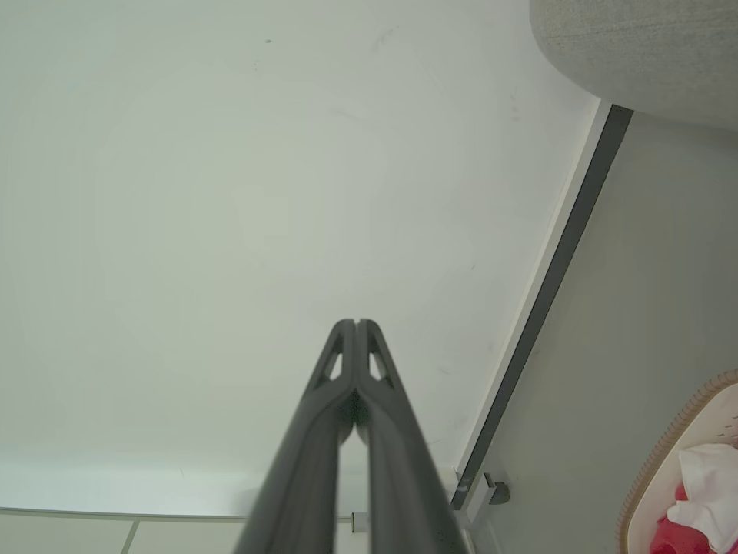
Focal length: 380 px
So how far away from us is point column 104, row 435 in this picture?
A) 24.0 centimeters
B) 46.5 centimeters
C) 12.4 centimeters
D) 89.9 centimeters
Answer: D
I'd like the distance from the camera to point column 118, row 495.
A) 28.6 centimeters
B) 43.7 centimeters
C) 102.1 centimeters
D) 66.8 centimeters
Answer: C
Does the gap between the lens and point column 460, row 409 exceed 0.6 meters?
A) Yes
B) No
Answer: A
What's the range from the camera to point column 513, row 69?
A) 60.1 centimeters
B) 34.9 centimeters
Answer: A
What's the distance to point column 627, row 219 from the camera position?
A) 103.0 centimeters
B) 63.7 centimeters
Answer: B
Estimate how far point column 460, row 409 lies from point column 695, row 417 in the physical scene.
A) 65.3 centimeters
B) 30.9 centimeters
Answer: A
